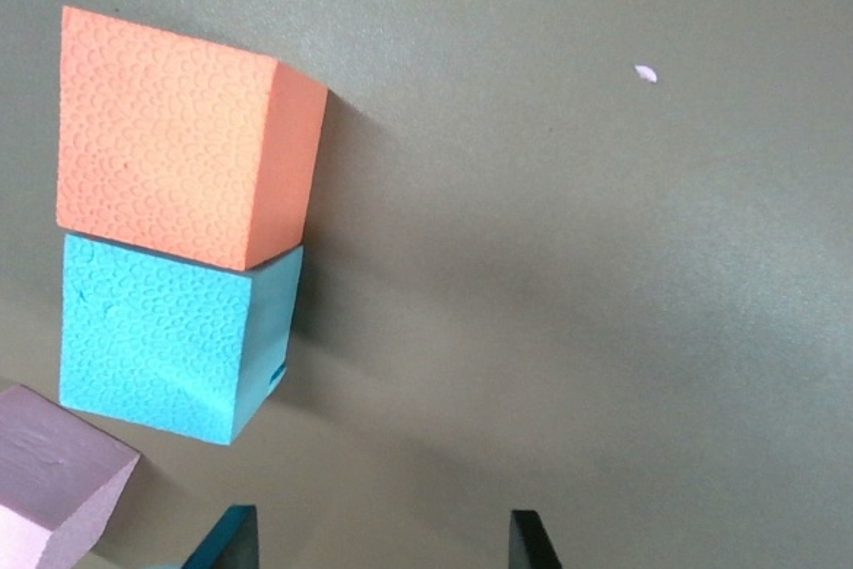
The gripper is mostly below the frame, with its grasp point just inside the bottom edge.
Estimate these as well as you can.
horizontal and vertical end effector correction for the pink block at (x=37, y=476): Left 14.2 cm / up 0.1 cm.
horizontal and vertical end effector correction for the orange block at (x=191, y=133): Left 5.3 cm / up 11.9 cm.
horizontal and vertical end effector correction for the light blue block at (x=175, y=343): Left 6.6 cm / up 5.9 cm.
sensor-to-light blue block at (x=175, y=343) distance: 17.7 cm.
end effector advance needed to reach the pink block at (x=37, y=476): 5.9 cm.
